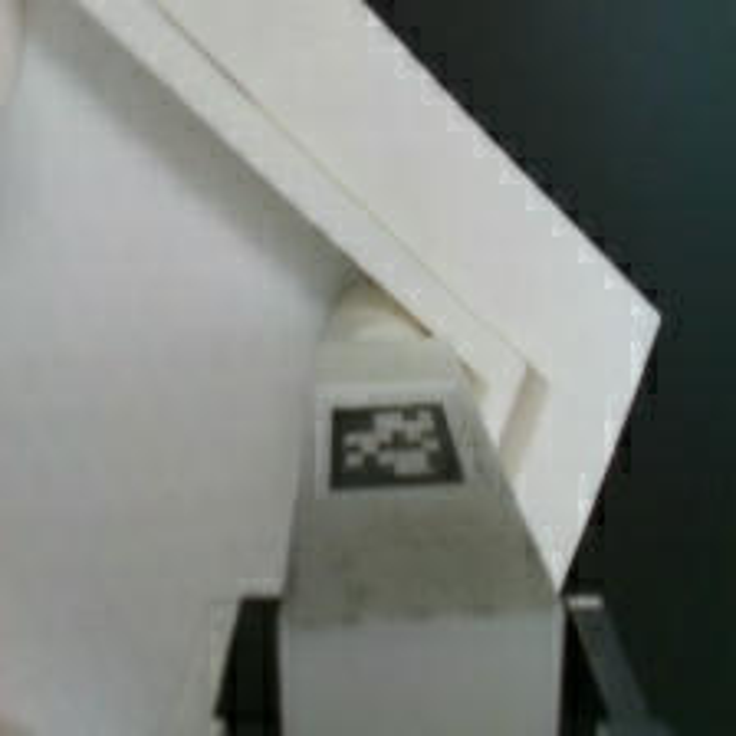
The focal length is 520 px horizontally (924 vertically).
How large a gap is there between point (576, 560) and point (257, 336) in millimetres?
107

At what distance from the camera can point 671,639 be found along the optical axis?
0.17 m

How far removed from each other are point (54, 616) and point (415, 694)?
13.7 cm

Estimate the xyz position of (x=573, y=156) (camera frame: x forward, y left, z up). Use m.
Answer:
(0.144, -0.055, 0.032)

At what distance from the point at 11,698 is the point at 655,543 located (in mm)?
203

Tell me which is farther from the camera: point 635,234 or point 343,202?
point 635,234

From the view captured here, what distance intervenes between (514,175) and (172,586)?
0.12 metres

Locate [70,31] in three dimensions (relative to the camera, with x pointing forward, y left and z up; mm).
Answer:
(126, 74, 45)

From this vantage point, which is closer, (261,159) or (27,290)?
(261,159)

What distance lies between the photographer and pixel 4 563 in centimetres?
15.0

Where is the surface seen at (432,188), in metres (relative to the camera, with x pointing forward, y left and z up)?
(0.114, -0.013, 0.021)

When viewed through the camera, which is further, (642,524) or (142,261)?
(642,524)

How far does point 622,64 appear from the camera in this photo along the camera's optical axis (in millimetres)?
141

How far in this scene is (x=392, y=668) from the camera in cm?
6.2

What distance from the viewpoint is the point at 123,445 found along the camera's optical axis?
0.481 feet

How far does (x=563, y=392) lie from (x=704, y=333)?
6.3cm

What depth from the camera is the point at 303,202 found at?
0.368ft

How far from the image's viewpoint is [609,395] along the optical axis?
4.95 inches

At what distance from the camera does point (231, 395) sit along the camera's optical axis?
0.15 metres

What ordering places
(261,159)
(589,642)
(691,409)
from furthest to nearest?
(691,409) > (261,159) > (589,642)

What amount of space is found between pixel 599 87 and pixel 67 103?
5.43 inches

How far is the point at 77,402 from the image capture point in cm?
14.3

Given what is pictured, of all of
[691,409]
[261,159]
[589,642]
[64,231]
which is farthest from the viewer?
[691,409]
